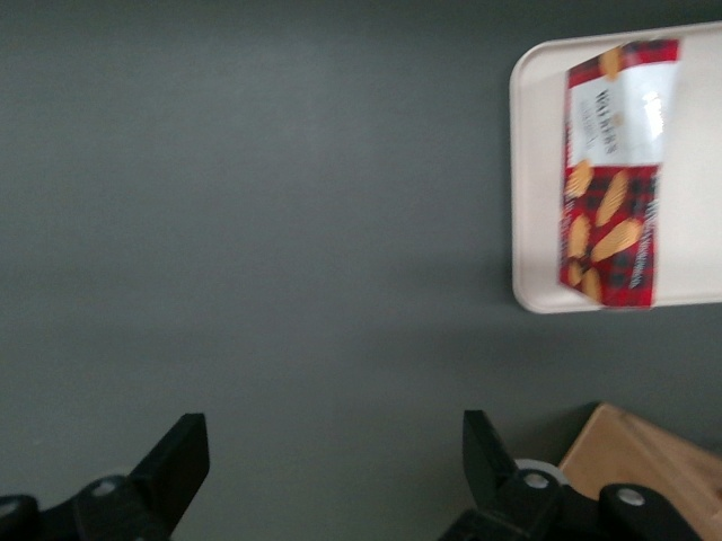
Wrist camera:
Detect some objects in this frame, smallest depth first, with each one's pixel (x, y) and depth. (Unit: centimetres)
1. red shortbread packet: [617, 102]; 34.4 cm
2. white tray: [689, 191]; 43.6 cm

